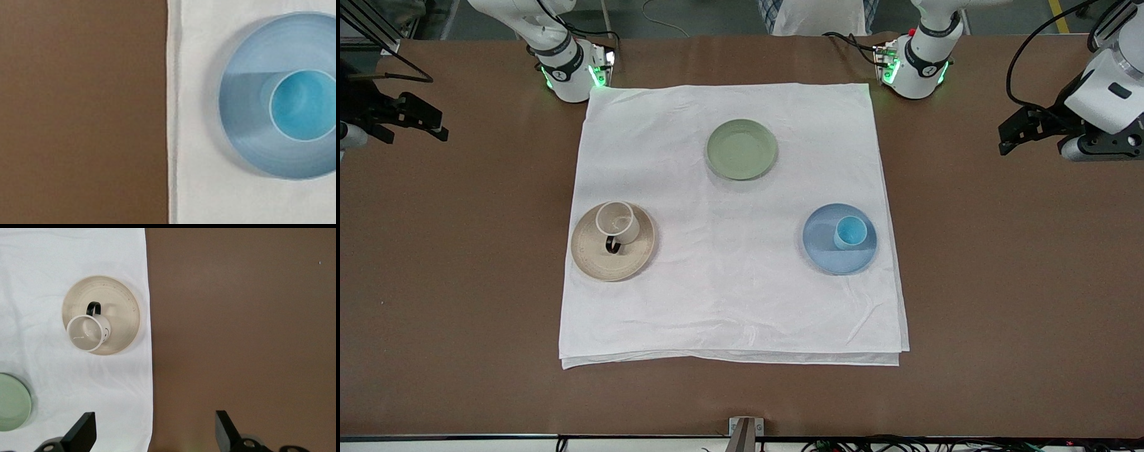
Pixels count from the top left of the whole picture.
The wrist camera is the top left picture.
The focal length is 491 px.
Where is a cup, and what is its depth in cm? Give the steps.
Position in the image: (308, 103)
Edges: (303, 141), (310, 71)
Size in pixels = √((310 - 303)² + (141 - 71)²) = 70 px
Actual size ≈ 8.3 cm
Depth = focal length × actual size / size in pixels = 491 × 8.3 / 70 = 58.2 cm
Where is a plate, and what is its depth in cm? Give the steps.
Position in the image: (252, 129)
Edges: (302, 13), (302, 179)
Size in pixels = 179 - 13 = 166 px
Actual size ≈ 20.0 cm
Depth = focal length × actual size / size in pixels = 491 × 20.0 / 166 = 59.2 cm
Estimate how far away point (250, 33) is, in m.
0.58
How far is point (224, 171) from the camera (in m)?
0.61
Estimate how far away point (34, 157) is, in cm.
62.0
